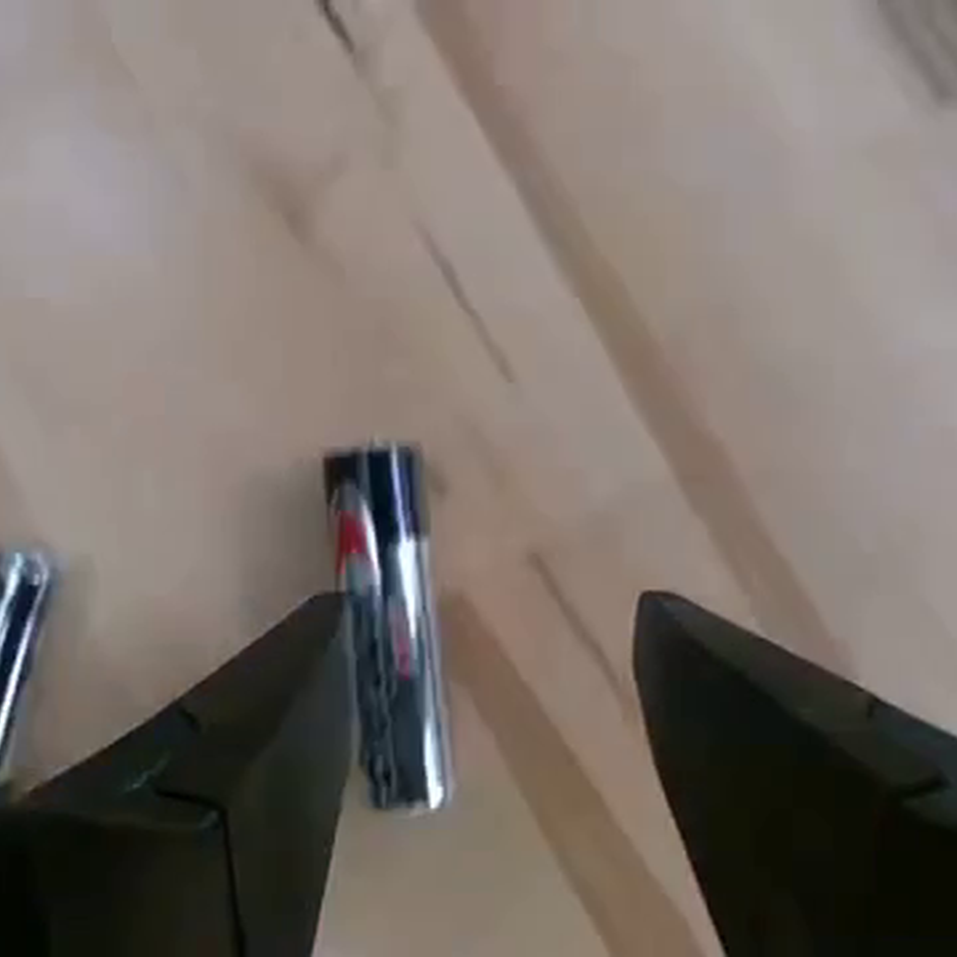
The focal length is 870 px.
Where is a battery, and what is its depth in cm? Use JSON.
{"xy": [376, 501], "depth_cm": 12.0}
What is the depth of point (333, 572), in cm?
13.0
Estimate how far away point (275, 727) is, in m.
0.07
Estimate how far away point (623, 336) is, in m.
0.13
